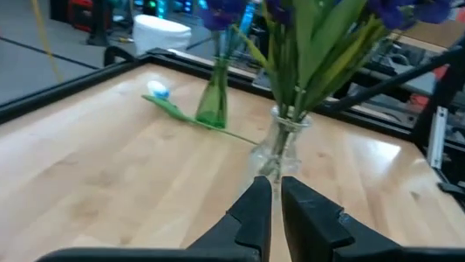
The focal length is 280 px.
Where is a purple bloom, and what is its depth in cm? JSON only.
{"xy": [225, 2], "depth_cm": 17.8}
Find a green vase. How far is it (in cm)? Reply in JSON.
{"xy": [209, 113], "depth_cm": 52.2}
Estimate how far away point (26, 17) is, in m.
3.667
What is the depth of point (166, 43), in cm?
229.3
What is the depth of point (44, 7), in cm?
410.1
